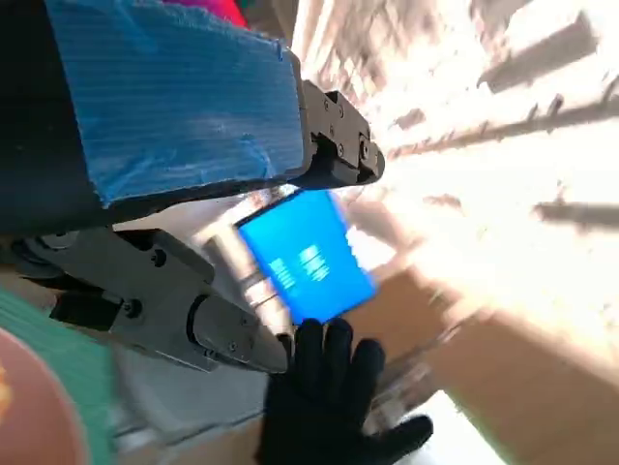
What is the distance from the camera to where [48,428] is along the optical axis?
290mm

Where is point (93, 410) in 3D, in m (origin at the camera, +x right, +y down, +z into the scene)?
(-0.260, 0.211, 0.454)

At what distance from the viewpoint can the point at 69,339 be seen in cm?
47.5

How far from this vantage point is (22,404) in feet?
0.939

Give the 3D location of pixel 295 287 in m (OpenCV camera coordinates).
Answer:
(-0.041, 0.168, 1.229)

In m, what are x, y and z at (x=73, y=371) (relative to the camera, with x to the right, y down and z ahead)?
(-0.284, 0.164, 0.453)

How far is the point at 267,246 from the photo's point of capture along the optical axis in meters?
1.191

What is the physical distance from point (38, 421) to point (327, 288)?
3.280 ft

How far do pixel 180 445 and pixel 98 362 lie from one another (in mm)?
718

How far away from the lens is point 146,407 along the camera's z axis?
1058mm

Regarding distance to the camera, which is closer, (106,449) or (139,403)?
(106,449)

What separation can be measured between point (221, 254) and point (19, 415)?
3.247 feet

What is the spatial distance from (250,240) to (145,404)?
549 millimetres

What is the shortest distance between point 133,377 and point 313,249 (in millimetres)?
636

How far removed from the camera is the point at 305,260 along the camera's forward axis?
1221mm

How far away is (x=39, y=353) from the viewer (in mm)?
419

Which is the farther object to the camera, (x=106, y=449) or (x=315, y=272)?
(x=315, y=272)

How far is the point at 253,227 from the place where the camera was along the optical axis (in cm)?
117.2

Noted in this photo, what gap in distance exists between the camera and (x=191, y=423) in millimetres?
1073

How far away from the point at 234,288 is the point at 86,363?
2.125 feet
